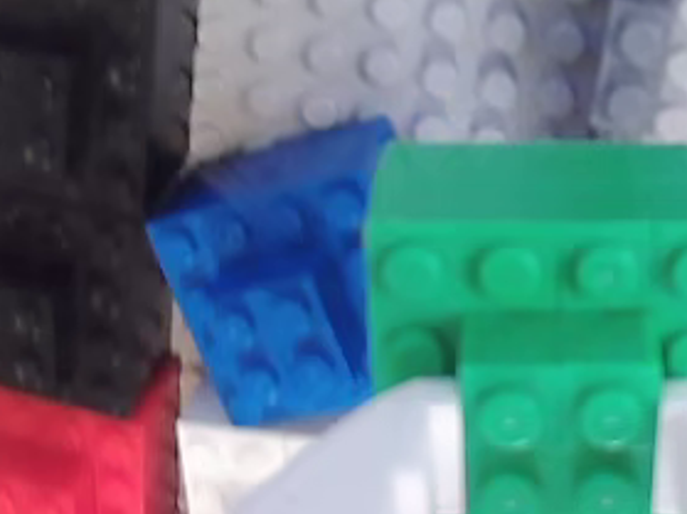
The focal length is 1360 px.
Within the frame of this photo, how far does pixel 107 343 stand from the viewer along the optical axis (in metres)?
0.185

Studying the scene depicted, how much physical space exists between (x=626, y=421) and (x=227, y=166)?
9.5 cm

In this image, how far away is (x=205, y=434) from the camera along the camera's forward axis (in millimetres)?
191

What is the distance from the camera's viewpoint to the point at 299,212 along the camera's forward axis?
17.2 cm

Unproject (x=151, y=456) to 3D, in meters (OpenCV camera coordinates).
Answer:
(-0.030, 0.030, 0.200)

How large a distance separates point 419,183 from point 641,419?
0.029 metres

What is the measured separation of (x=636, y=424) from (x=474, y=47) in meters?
0.085

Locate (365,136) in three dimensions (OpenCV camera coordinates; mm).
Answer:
(3, -16, 181)

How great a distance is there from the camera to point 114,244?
0.586 feet

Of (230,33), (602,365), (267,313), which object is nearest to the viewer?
(602,365)

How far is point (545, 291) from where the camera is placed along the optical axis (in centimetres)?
11.5

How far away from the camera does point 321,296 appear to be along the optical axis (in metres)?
0.166

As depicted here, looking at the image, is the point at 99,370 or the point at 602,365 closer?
the point at 602,365

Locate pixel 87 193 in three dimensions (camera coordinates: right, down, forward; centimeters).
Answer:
(-3.5, -0.8, 17.8)

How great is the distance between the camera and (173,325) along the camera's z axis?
0.211 metres

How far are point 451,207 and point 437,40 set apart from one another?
0.234 feet

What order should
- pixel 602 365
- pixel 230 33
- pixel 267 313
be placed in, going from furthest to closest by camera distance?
pixel 230 33
pixel 267 313
pixel 602 365

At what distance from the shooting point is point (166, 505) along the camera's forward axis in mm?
215

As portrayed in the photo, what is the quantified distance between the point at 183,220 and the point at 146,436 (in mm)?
38

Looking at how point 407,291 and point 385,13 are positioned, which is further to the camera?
point 385,13

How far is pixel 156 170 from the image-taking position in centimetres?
18.0
